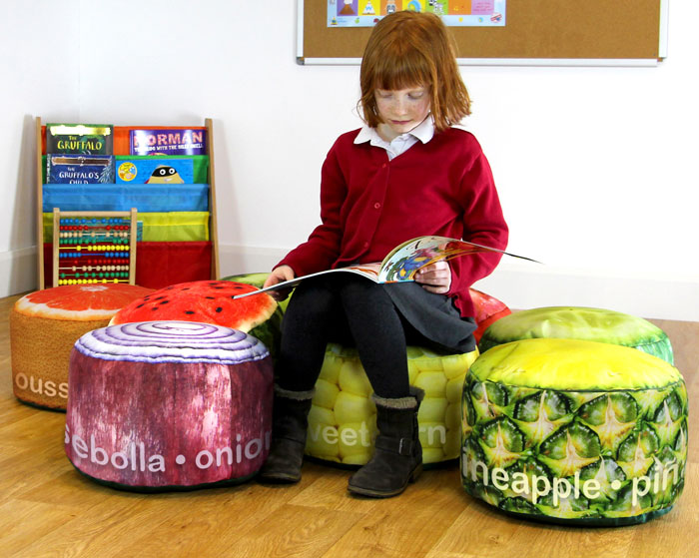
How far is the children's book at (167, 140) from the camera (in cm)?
340.0
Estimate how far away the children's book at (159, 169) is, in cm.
336.5
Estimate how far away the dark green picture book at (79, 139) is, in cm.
333.6
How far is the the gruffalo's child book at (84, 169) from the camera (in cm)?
331.8
